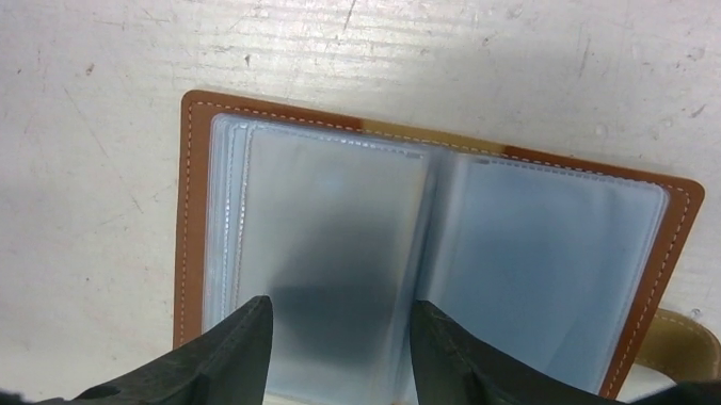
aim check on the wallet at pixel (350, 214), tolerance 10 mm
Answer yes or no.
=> No.
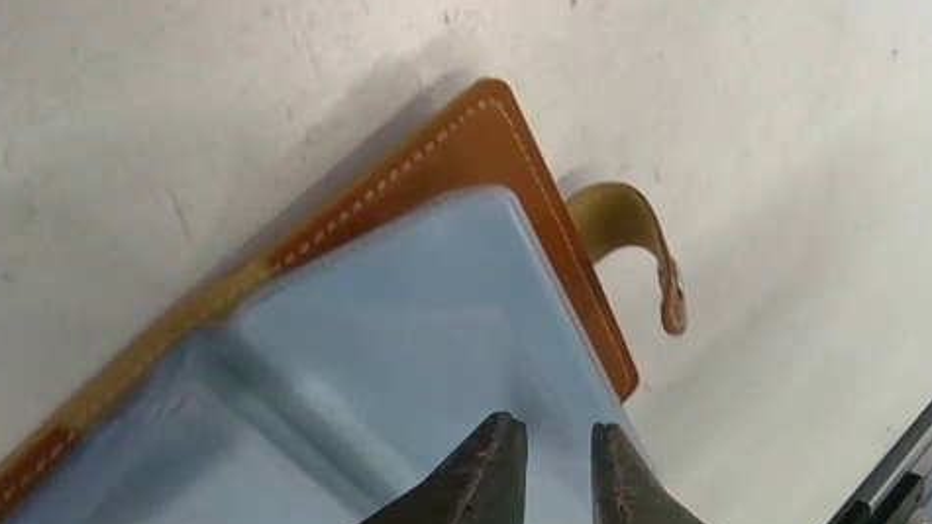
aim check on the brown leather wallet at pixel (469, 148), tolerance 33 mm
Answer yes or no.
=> Yes.
